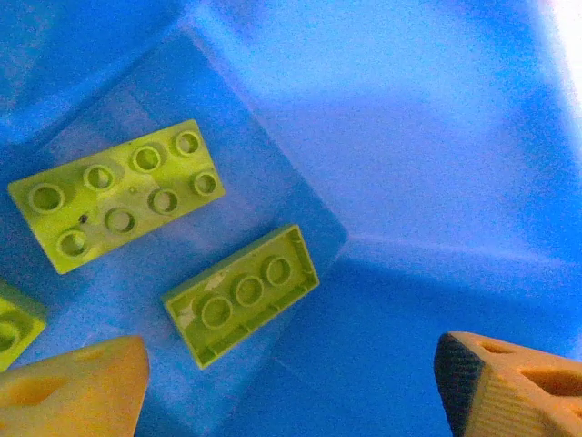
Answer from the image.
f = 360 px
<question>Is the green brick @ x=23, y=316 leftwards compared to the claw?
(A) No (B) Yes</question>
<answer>(B)</answer>
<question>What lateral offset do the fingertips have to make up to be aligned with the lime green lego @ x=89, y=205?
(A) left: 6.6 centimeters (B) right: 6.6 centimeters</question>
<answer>(A)</answer>
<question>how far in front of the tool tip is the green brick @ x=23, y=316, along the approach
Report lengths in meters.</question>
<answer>0.012 meters</answer>
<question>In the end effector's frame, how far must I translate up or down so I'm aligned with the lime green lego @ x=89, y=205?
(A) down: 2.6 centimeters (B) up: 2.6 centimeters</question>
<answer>(B)</answer>
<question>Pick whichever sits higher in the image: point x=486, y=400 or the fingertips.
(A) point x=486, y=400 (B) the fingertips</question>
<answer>(B)</answer>
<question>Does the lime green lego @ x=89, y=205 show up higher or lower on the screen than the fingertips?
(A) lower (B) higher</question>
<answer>(B)</answer>
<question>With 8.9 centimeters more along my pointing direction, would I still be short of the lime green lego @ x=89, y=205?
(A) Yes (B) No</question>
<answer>(B)</answer>
